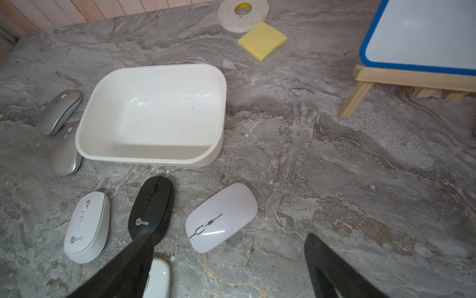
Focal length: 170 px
Can I get the width of the white ribbed mouse seen at (87, 226)?
Answer: 63 millimetres.
What's the spatial distance between the pale mouse seen at (221, 216) and the black mouse seen at (152, 206)?
Answer: 108 millimetres.
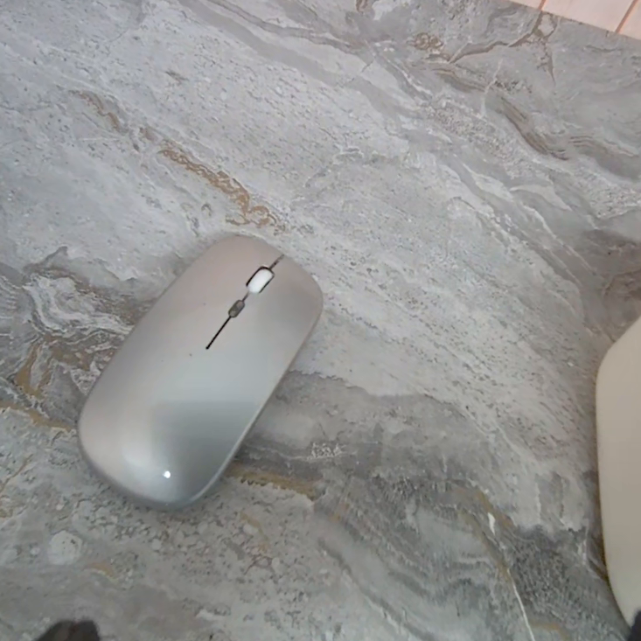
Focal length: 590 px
Can I get the width of the silver mouse seen at (198, 371)?
Answer: 55 millimetres.
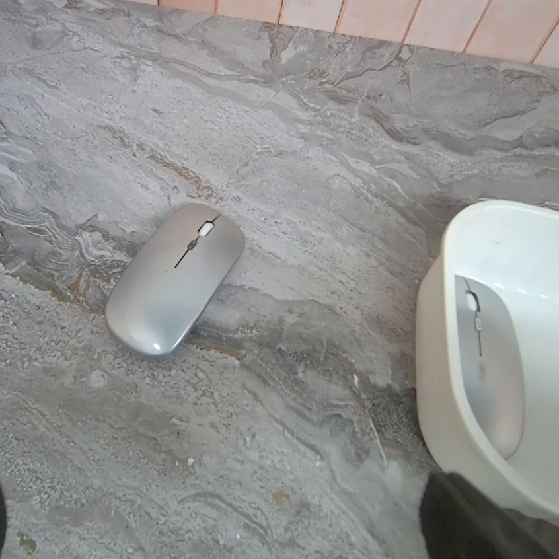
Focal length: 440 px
Can I get the width of the loose silver mouse seen at (175, 282)?
Answer: 54 millimetres.
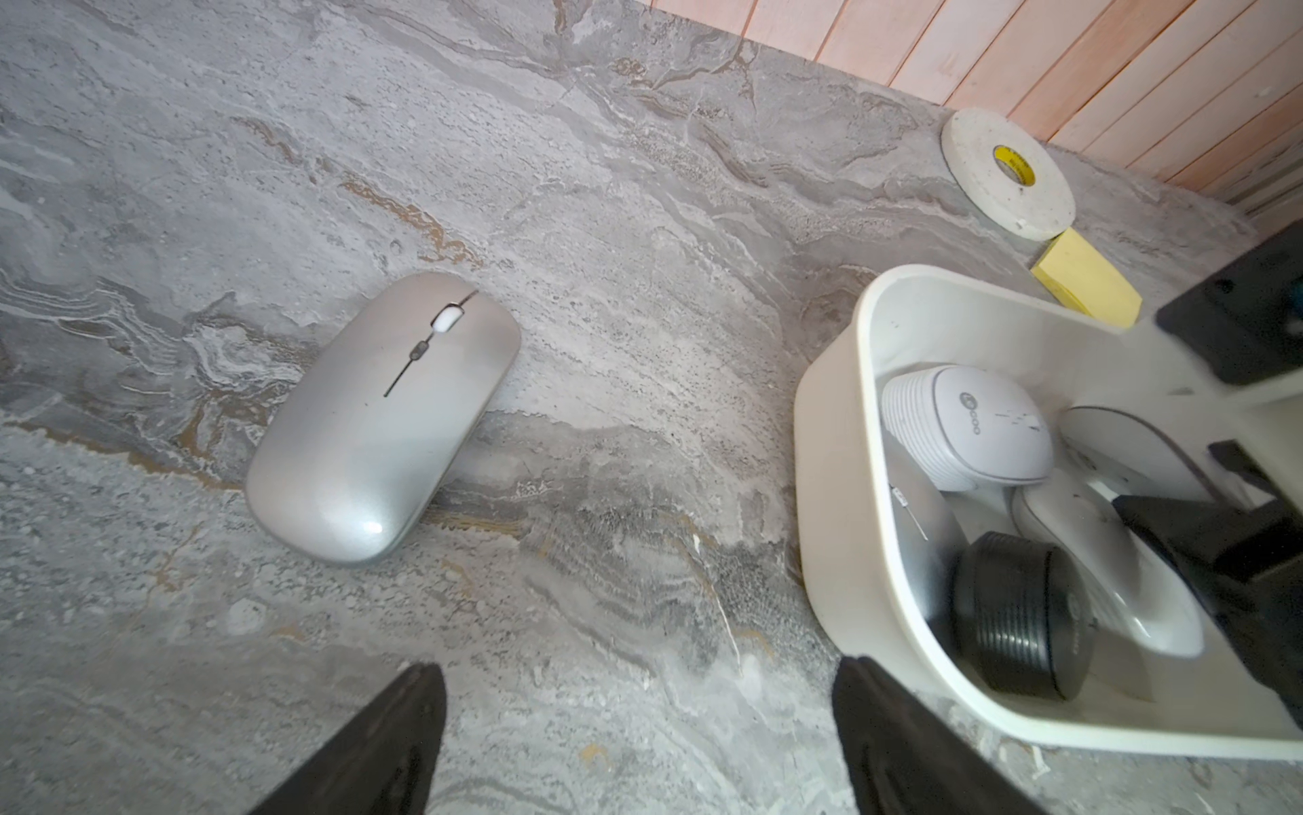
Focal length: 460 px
Can I get the width of the black mouse seen at (1014, 622)?
Answer: 54 millimetres.
